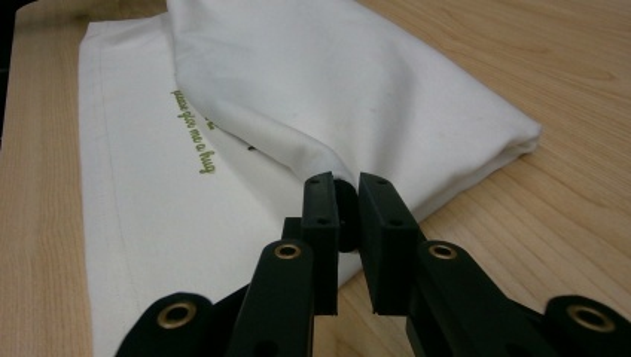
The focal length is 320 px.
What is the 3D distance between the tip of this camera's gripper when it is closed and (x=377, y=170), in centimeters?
3.4

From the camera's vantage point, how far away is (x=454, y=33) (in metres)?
0.249

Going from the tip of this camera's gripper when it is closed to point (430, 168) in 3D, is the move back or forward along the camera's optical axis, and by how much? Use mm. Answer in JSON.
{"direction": "forward", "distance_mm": 27}

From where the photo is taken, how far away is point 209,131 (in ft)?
0.670

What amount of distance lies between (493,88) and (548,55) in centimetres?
5.6

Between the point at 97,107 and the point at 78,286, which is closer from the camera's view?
the point at 78,286

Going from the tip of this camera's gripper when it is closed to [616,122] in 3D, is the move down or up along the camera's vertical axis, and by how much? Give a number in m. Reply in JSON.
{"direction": "up", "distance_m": 0.036}

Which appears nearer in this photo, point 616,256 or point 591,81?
point 616,256

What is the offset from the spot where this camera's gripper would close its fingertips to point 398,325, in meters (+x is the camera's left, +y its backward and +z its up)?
(-0.022, -0.008, -0.048)

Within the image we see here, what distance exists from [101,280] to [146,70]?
187mm

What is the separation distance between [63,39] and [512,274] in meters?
0.441

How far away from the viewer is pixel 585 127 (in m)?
0.172

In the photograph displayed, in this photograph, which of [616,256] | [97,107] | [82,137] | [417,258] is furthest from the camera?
[97,107]

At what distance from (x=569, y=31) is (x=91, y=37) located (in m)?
0.411

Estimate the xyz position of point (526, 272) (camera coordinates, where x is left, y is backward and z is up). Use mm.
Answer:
(-84, -127, -38)

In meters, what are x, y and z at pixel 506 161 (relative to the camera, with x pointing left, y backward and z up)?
(-0.096, -0.161, 0.008)

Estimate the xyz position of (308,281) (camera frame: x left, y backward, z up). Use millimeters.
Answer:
(1, -61, -20)

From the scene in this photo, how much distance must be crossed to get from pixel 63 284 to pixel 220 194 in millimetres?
81

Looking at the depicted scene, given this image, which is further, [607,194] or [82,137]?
[82,137]

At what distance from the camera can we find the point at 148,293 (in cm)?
13.9

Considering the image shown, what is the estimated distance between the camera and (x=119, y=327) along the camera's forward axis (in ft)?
0.427

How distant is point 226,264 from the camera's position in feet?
0.470

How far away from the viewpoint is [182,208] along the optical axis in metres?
0.167

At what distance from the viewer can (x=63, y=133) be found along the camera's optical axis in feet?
0.741

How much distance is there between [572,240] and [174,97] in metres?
0.248

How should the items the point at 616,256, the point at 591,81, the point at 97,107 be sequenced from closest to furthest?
the point at 616,256 → the point at 591,81 → the point at 97,107

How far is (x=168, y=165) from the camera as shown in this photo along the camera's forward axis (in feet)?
0.620
